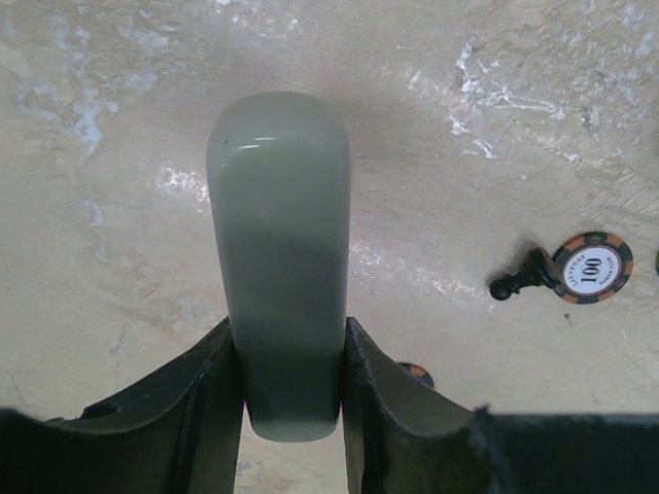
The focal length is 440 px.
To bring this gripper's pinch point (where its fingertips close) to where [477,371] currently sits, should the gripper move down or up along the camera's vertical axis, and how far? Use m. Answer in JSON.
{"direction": "down", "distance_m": 0.046}

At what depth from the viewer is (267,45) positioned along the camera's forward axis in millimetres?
191

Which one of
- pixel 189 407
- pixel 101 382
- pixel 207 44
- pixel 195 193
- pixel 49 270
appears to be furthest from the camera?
pixel 101 382

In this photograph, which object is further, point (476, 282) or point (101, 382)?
point (101, 382)

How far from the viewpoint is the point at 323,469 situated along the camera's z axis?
0.295 m

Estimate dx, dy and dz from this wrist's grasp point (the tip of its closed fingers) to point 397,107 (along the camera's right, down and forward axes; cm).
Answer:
(4.2, -8.8, 5.1)

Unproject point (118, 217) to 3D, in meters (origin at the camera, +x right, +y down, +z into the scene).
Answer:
(-0.110, -0.015, 0.228)

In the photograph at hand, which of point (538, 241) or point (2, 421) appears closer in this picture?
point (2, 421)

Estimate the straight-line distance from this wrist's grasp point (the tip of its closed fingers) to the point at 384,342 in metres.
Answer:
0.115

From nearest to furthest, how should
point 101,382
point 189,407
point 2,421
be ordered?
point 2,421 → point 189,407 → point 101,382

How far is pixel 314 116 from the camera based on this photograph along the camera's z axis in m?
0.081

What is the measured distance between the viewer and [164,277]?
0.241 metres

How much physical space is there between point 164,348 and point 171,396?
0.648 ft

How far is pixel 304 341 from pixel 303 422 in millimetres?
32

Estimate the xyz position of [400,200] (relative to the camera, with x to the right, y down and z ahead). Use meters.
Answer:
(0.034, -0.023, 0.217)

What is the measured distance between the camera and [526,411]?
266mm

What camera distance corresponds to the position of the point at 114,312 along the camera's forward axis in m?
0.252

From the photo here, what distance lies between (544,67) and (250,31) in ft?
0.414

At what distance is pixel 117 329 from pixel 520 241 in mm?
229

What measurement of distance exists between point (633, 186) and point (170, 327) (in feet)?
0.822

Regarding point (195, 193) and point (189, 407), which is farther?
point (195, 193)

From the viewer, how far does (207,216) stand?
0.225 meters

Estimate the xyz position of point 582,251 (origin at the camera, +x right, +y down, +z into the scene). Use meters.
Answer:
(0.124, 0.002, 0.220)

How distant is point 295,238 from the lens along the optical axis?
0.292 ft

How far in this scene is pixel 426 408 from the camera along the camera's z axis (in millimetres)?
75

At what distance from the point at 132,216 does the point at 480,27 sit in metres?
0.186

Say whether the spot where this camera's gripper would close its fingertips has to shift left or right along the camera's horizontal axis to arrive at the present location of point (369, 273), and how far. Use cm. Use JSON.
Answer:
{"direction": "right", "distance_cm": 3.3}
